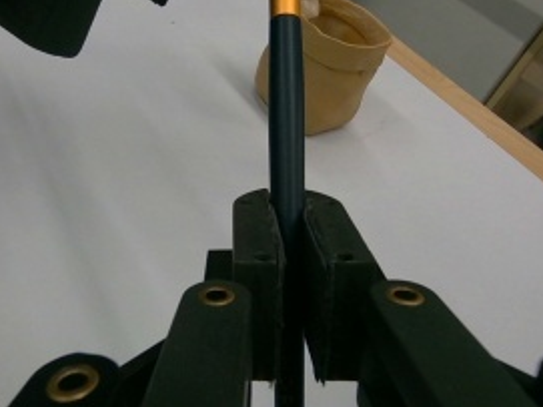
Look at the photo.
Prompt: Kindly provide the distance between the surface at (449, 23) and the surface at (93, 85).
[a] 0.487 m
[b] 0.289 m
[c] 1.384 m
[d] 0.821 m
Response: c

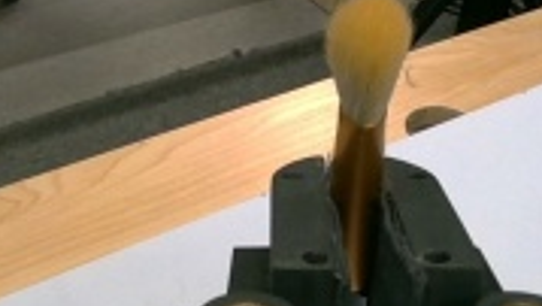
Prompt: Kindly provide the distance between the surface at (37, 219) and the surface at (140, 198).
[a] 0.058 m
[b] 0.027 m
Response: a

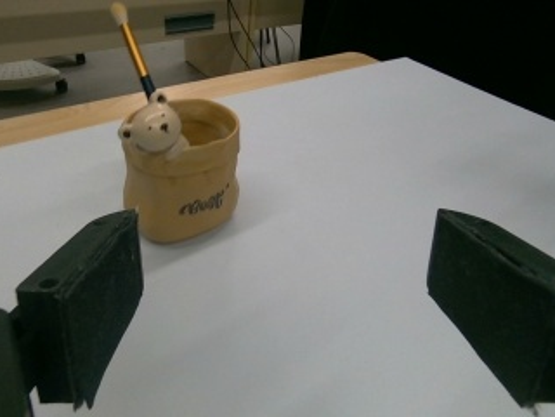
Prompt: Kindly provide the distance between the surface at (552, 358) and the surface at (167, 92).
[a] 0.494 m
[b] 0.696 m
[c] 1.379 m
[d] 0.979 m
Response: a

